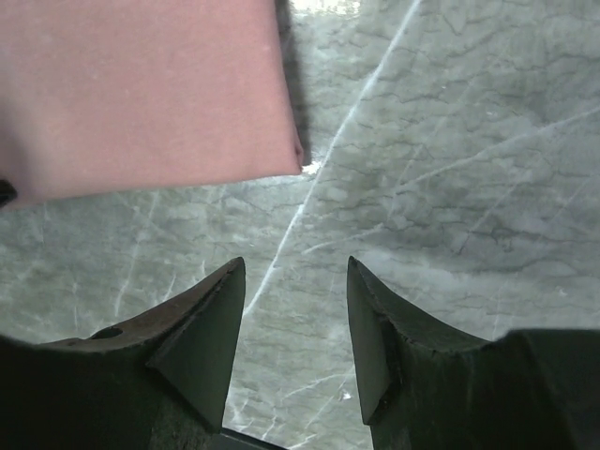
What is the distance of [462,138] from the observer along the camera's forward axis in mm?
154

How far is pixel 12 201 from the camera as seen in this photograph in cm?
23.4

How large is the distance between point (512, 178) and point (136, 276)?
0.742 feet

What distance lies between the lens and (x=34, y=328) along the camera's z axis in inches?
12.03

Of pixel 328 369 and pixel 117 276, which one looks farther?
pixel 117 276

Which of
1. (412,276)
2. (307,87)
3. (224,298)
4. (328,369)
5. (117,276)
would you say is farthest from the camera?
(117,276)

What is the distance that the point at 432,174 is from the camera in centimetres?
16.3

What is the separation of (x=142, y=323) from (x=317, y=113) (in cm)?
11.9

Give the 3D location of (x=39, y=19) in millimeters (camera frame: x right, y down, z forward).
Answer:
(-125, -95, 170)

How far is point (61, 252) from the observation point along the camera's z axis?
10.09 inches

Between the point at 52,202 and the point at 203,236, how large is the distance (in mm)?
111

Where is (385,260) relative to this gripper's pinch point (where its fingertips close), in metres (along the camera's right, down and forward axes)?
(0.045, 0.000, 0.037)

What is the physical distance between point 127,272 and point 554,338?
0.839 feet

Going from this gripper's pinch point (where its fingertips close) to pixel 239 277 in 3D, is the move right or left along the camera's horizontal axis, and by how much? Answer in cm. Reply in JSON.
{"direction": "left", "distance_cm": 2.0}

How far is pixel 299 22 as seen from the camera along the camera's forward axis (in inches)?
6.07

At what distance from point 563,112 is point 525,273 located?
72 mm

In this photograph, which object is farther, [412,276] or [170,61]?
[412,276]

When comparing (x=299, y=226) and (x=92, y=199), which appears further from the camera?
(x=92, y=199)

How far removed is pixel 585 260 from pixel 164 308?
171 mm

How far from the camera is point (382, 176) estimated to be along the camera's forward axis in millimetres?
170

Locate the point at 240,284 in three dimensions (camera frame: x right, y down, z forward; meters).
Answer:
(-0.026, 0.023, 0.141)

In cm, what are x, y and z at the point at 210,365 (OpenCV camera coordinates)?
(-2.6, 3.9, 10.0)

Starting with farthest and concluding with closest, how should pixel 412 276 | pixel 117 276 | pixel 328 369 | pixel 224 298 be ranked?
pixel 117 276
pixel 328 369
pixel 412 276
pixel 224 298

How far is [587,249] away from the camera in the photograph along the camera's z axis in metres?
0.157

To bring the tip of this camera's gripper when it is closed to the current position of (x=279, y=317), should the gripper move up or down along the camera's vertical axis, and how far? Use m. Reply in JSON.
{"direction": "down", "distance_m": 0.038}

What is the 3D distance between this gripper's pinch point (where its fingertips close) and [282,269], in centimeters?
5.9

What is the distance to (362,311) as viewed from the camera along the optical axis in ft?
0.338
